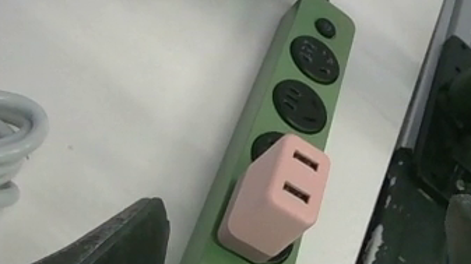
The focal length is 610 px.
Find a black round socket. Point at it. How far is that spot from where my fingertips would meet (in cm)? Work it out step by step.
Where the fingertips would meet: at (306, 209), depth: about 14.9 cm
Black round socket: at (310, 53), depth: about 37.9 cm
Ahead = object depth - fingertip depth = 37.9 - 14.9 = 23.0 cm
Right of the fingertips: about 0.0 cm
Down from the fingertips: about -6.9 cm
Total distance = sqrt(ahead^2 + right^2 + down^2) = sqrt(23.0^2 + 0.0^2 + (-6.9)^2) = 24.0 cm
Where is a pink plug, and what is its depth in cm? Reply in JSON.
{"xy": [273, 208], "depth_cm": 23.9}
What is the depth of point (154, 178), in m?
0.302
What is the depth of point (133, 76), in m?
0.328
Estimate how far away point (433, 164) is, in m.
0.433
